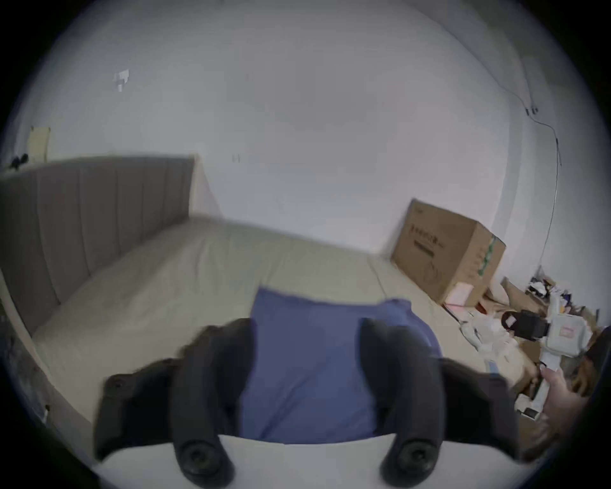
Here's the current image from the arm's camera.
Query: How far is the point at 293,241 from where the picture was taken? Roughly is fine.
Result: ~43 in
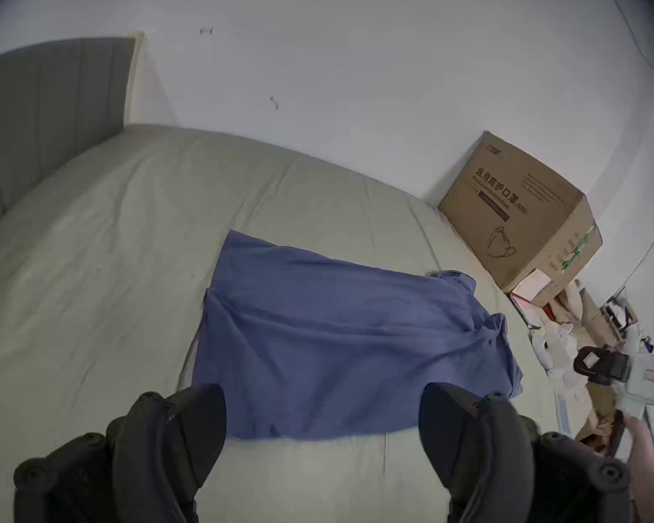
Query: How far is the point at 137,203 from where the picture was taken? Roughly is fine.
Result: ~14 in
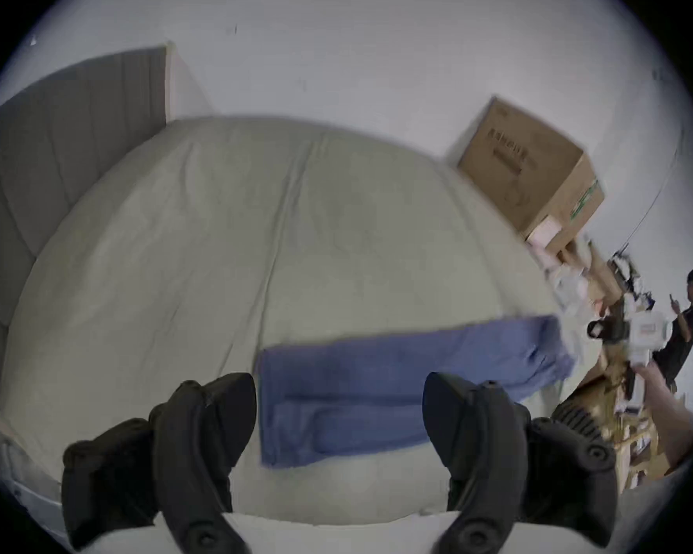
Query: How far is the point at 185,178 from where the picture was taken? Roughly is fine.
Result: ~14 in
